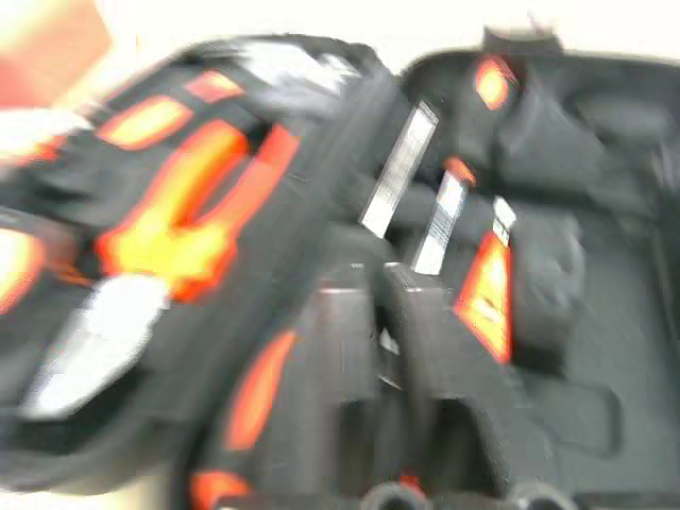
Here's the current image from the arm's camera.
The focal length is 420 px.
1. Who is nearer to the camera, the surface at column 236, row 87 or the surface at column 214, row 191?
The surface at column 214, row 191
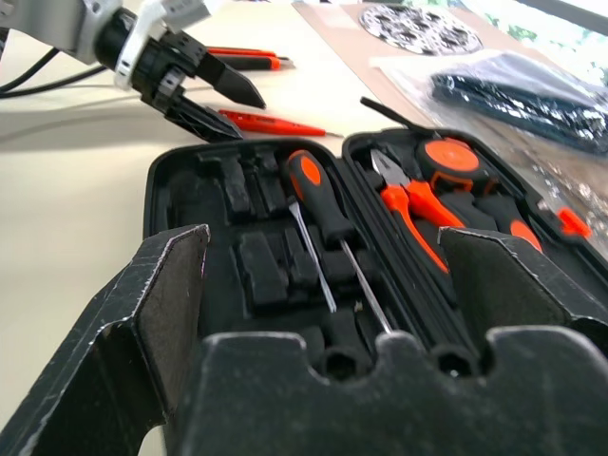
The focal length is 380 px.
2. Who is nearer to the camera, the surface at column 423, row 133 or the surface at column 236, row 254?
The surface at column 236, row 254
